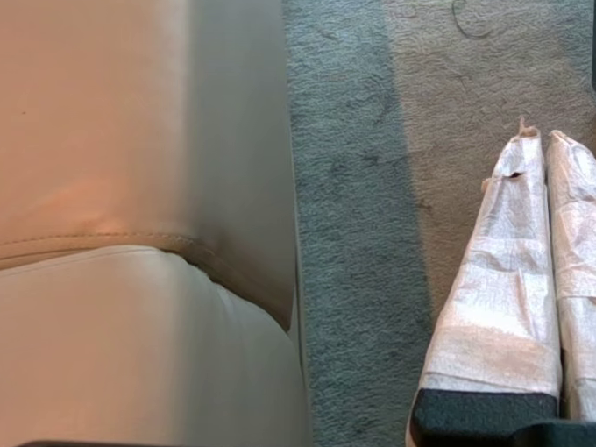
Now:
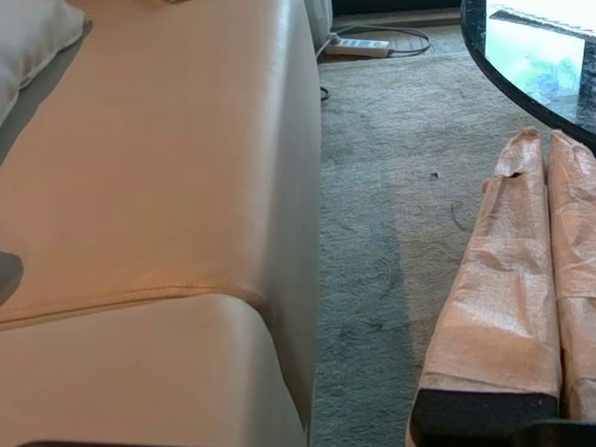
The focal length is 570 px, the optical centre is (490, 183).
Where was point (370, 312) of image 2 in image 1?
[363, 142]
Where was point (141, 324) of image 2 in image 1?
[19, 302]
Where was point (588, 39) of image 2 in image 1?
out of view
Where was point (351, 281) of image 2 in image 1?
[339, 105]
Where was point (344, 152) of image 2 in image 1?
out of view
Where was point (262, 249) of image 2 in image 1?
[182, 161]
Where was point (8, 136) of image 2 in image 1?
out of view
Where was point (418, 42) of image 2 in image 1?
out of view
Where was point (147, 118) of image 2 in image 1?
out of view
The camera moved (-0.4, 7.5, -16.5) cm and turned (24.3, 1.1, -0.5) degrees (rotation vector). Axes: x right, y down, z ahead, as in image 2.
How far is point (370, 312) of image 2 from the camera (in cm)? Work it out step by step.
Match in image 1: (363, 142)
Lens distortion: small
Corrected for the turn = (363, 142) rotated by (-24.3, -1.1, 0.5) degrees = (342, 392)
Shift in y = 392 - 312 = 80 px
Pixels from centre = 392 - 183 = 209 px
Depth = (focal length · move down - pixels from centre · move ahead) / shift = (570 · 7.5 - 209 · (-16.5)) / 80 = (4275 - (-3448.5)) / 80 = 7723.5 / 80 = 96.5 cm
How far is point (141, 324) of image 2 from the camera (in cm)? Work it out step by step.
Match in image 1: (19, 302)
Lens distortion: small
Corrected for the turn = (19, 302) rotated by (-24.3, -1.1, 0.5) degrees = (-105, 598)
Shift in y = 598 - 324 = 274 px
Pixels from centre = 598 - 183 = 415 px
Depth = (focal length · move down - pixels from centre · move ahead) / shift = (570 · 7.5 - 415 · (-16.5)) / 274 = (4275 - (-6847.5)) / 274 = 11122.5 / 274 = 40.6 cm
